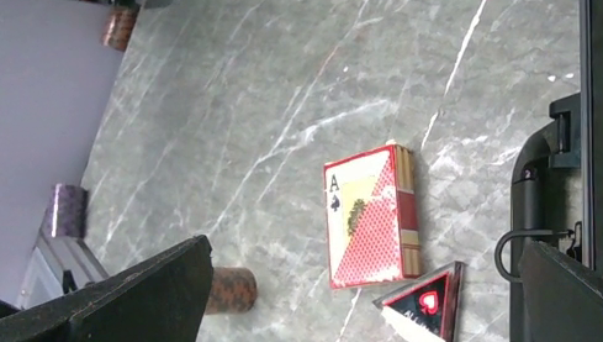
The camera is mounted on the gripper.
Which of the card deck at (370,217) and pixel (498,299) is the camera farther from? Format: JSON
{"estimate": "card deck at (370,217)"}

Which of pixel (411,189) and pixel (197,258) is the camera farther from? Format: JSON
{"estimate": "pixel (411,189)"}

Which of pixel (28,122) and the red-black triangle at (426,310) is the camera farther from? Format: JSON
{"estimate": "pixel (28,122)"}

